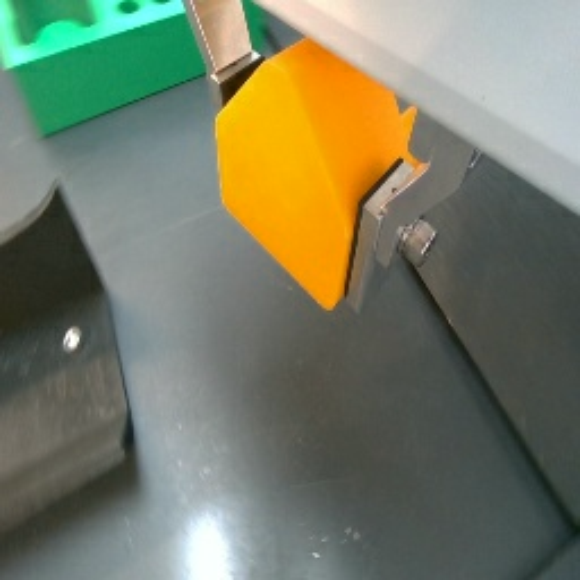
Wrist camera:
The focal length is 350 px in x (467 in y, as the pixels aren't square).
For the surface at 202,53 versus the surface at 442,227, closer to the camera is the surface at 202,53.
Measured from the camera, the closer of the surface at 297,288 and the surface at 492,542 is the surface at 492,542.
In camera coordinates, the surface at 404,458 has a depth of 21 centimeters.
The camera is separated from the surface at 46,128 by 31 centimeters.
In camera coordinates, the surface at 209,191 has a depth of 29 centimeters.
